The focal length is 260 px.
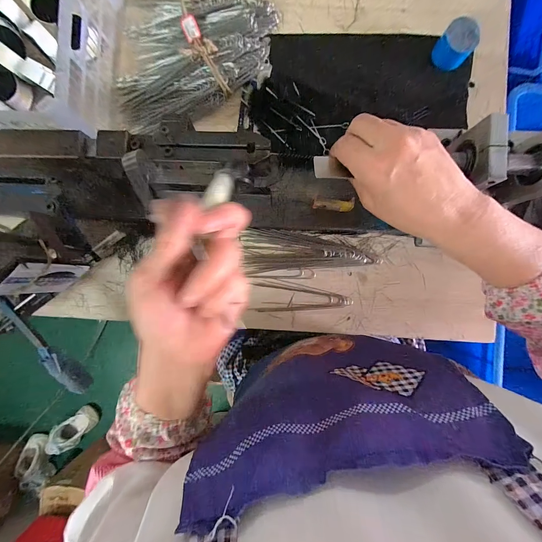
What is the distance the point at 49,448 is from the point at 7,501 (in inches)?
7.21

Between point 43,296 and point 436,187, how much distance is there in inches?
18.98

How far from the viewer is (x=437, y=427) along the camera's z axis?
182mm

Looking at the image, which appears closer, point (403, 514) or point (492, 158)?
point (403, 514)

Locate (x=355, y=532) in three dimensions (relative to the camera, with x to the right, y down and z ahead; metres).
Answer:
(0.044, 0.137, 0.136)

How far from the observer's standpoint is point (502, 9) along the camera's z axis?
16.48 inches

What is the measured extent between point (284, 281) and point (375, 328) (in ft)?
0.531

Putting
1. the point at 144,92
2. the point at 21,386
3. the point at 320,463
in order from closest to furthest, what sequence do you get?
the point at 320,463 → the point at 144,92 → the point at 21,386

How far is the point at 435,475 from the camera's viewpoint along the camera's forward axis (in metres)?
0.152

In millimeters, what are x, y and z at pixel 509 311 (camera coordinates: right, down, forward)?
(210, 36, 235)

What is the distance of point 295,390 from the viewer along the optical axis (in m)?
0.235

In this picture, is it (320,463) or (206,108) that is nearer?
(320,463)

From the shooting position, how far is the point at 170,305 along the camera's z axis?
6.90 inches

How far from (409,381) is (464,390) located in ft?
0.129

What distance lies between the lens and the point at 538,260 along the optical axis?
209 millimetres

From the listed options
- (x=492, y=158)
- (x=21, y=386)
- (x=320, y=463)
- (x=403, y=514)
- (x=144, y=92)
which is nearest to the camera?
(x=403, y=514)

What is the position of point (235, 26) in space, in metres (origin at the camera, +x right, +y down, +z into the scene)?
(-0.053, -0.366, 0.400)

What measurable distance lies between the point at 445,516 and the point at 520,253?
18.9cm

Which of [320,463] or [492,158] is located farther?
[492,158]

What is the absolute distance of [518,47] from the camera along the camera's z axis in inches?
37.26

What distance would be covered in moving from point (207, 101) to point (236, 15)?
13.0 centimetres

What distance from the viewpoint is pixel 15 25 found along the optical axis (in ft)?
1.303

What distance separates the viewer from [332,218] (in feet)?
1.363
